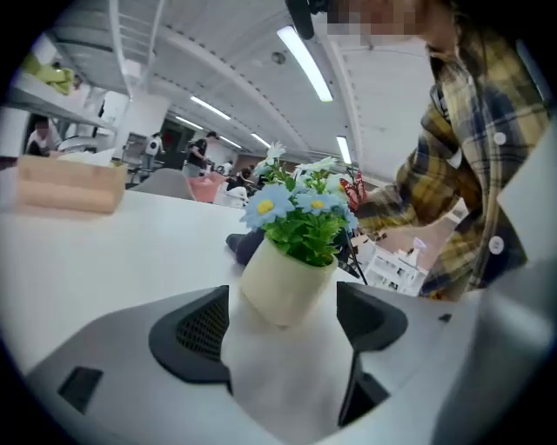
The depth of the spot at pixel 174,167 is 4.0 feet.
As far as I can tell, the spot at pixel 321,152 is 13.5 feet from the camera.
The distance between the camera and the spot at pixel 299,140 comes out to 12.7 feet.
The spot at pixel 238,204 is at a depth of 12.9 feet.
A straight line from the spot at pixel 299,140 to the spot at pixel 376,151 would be 7.7 feet long.
